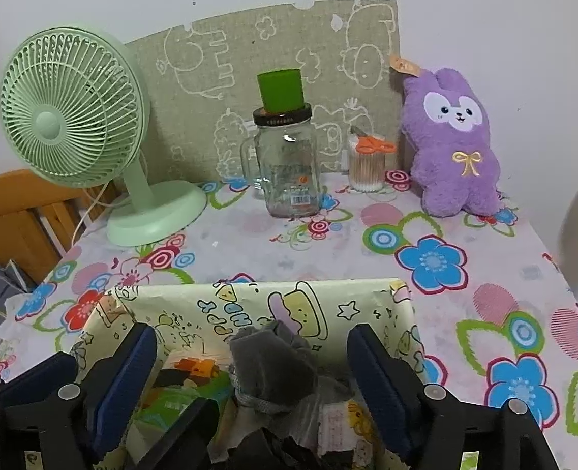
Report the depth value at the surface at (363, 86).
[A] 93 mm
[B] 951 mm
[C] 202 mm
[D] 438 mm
D
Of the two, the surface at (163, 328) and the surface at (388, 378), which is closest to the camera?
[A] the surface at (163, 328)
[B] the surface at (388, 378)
B
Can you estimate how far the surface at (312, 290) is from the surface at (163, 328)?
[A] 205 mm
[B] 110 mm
B
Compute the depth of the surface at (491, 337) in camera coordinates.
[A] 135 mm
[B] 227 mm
B
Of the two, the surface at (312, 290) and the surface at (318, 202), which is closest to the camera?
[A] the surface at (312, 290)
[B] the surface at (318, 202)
A
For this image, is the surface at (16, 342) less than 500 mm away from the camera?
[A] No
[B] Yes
B
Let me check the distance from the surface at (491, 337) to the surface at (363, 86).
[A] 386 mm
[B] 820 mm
A
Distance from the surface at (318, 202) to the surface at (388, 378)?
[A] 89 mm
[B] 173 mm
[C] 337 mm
C
